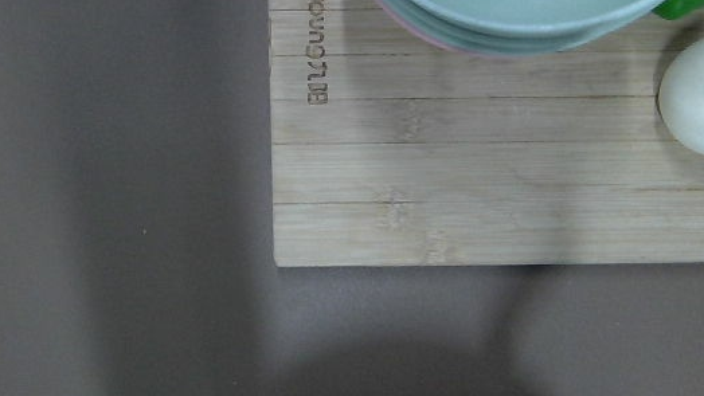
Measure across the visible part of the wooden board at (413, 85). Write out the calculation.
Physical span ≈ 19.7 cm
Edge pixels: (270, 85), (657, 85)
Span in pixels = 657 - 270 = 387 px
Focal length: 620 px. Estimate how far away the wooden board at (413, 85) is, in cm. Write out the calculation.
Depth = focal length * physical span / span in pixels = 620 * 19.7 / 387 = 31.6 cm
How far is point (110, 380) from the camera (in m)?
0.342
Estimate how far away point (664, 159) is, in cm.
31.9
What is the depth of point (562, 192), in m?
0.322
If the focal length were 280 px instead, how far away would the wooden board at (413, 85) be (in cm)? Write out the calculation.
Depth = focal length * physical span / span in pixels = 280 * 19.7 / 387 = 14.3 cm
